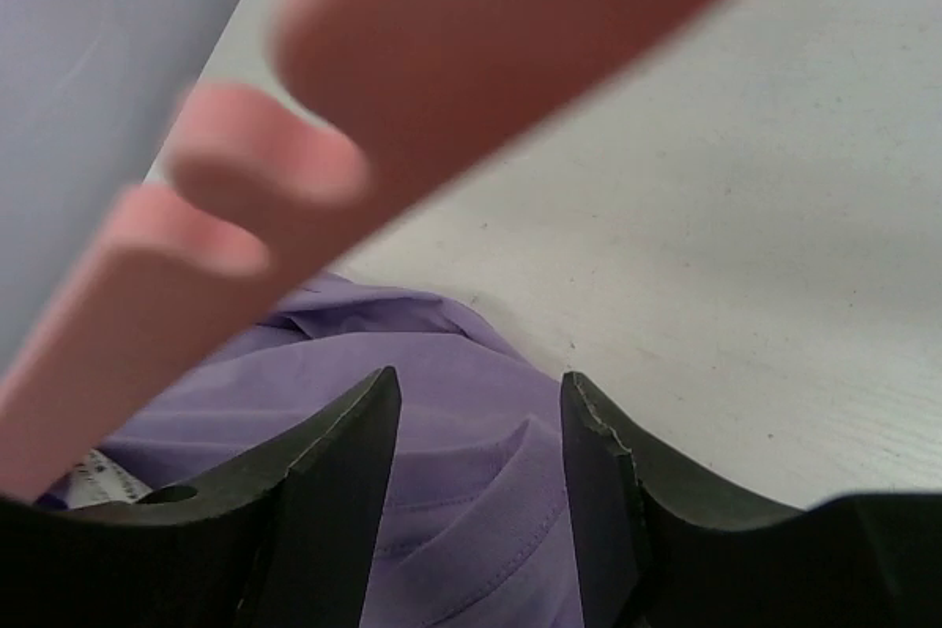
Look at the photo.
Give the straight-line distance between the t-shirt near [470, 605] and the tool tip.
0.109 meters

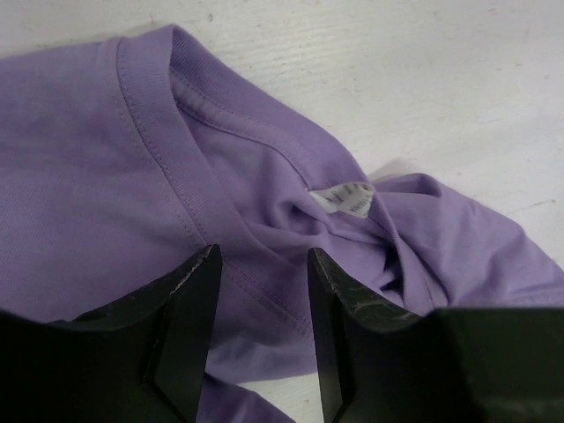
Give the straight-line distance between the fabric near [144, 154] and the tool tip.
0.065 meters

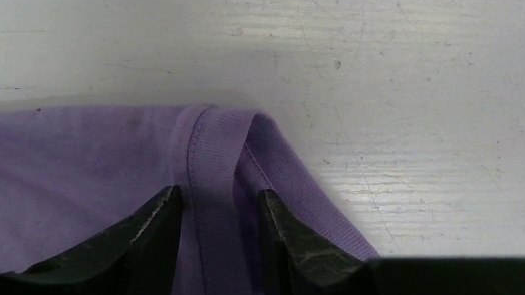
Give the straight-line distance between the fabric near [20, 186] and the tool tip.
0.084 meters

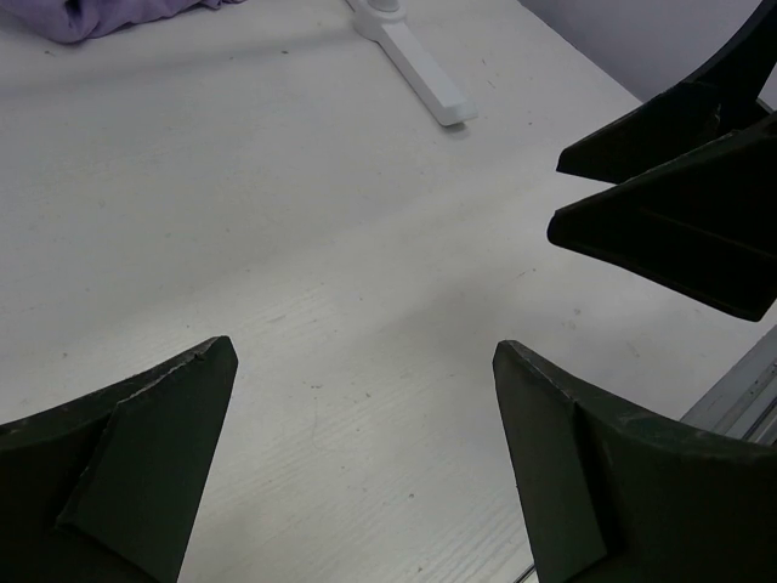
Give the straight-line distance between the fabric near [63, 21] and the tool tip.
0.437 meters

